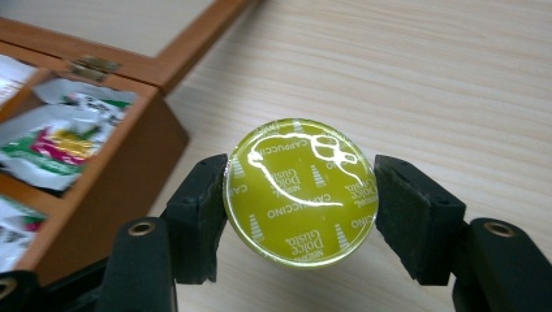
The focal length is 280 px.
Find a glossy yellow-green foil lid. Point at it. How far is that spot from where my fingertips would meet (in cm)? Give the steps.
Where the fingertips would meet: at (297, 177), depth ≈ 11.2 cm
Glossy yellow-green foil lid: at (301, 191), depth ≈ 8.2 cm
Ahead = object depth - fingertip depth = 8.2 - 11.2 = -3.0 cm
Right of the fingertips ≈ -0.1 cm
Down from the fingertips ≈ 0.2 cm
Distance = √(ahead² + right² + down²) = √((-3.0)² + (-0.1)² + 0.2²) = 3.0 cm
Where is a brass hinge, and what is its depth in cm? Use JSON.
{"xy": [93, 68], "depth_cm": 14.7}
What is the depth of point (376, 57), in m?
0.204
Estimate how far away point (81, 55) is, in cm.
15.4
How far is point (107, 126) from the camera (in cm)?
13.9
